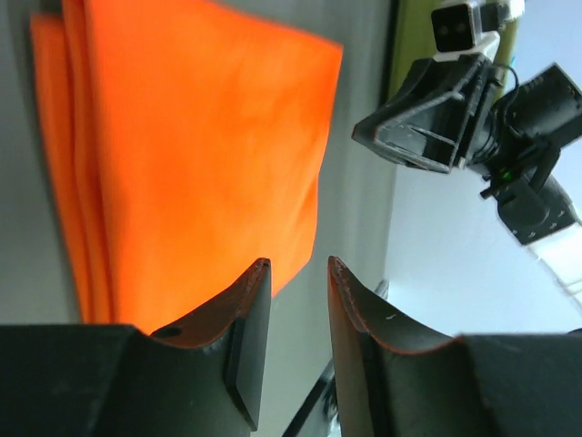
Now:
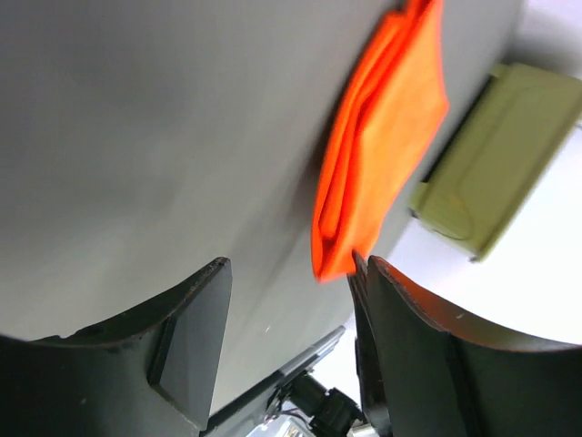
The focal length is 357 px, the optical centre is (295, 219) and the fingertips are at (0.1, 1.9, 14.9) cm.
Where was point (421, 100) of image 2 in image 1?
[253, 84]
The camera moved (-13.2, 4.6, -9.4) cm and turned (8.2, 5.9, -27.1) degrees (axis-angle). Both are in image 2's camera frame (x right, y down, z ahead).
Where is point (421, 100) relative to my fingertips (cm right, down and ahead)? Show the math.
Same point in image 1: (253, 84)
Lens distortion: small
Without the rotation = (253, 84) rotated by (-8.2, -5.9, 27.1) degrees = (272, 125)
Shift in x = 272 - 421 = -149 px
Pixels from centre = 272 - 295 = -23 px
Depth = (focal length * move right - pixels from centre * move ahead) / shift = (357 * (-13.2) - (-23) * (-9.4)) / (-149) = (-4712.4 - 216.2) / (-149) = -4928.6 / (-149) = 33.1 cm
Right of the camera = (x - centre x) * depth / focal length = (421 - 295) * 33.1 / 357 = 11.7 cm
Down from the camera = (y - centre y) * depth / focal length = (100 - 219) * 33.1 / 357 = -11.0 cm
Offset = (right, down, depth) - fingertips = (11.7, -11.0, 33.1) - (0.1, 1.9, 14.9) = (11.6, -12.9, 18.2) cm
Between the fingers? no
